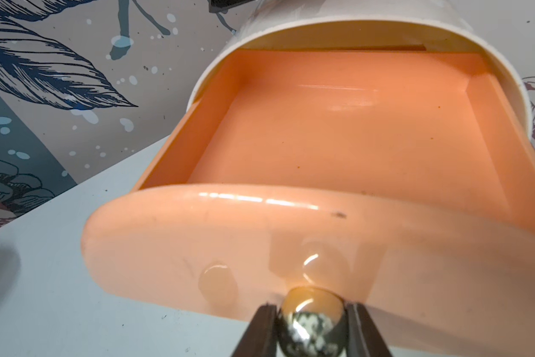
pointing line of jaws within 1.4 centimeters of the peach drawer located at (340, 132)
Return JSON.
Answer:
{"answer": false}
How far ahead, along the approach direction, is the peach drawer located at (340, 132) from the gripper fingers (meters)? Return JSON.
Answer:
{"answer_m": 0.099}
